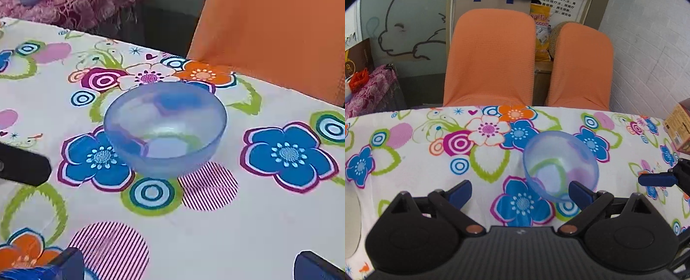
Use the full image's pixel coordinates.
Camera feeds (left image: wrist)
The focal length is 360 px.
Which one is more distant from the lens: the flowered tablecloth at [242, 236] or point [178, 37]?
Point [178, 37]
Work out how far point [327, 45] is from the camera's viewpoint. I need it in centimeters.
69 cm
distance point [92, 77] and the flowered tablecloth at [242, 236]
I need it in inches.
10 in
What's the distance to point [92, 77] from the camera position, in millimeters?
429 mm
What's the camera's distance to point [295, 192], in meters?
0.29 m
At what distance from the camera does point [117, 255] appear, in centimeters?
26 cm
